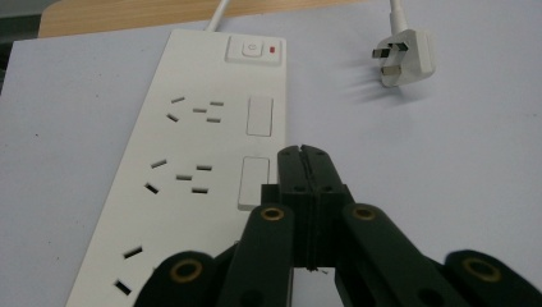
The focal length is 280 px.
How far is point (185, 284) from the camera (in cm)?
5.4
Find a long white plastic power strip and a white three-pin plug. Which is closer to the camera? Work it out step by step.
Long white plastic power strip: at (192, 159), depth ≈ 14.7 cm
White three-pin plug: at (404, 58), depth ≈ 19.7 cm
Depths: 14.7 < 19.7
Closer: long white plastic power strip
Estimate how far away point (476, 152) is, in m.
0.195
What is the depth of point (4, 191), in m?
0.156
